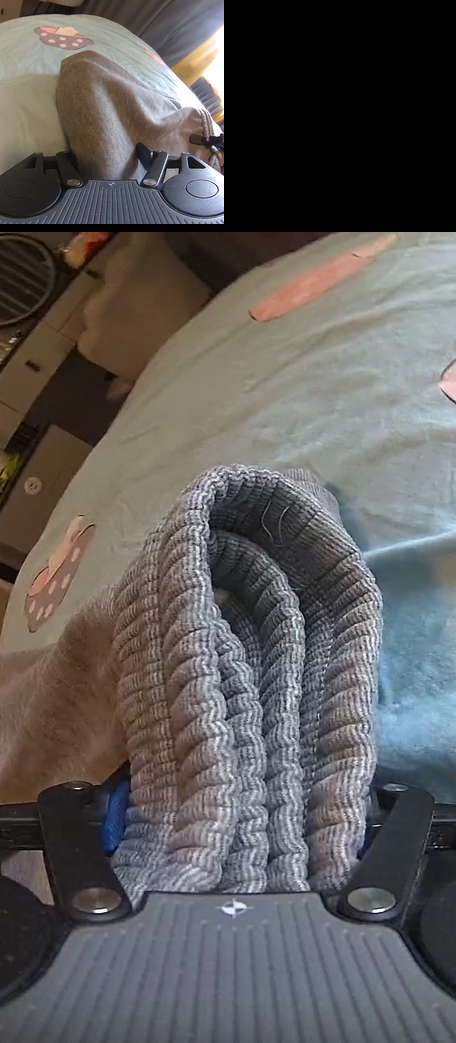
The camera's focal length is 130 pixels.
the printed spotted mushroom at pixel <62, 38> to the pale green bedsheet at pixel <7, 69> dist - 7 in
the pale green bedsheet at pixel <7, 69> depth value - 6 in
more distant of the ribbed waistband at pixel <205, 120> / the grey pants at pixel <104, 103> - the ribbed waistband
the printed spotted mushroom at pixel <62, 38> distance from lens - 10 in
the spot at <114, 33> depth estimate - 17 in
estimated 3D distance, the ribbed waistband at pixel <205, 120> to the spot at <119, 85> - 9 in
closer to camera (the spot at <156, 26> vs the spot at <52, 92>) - the spot at <52, 92>
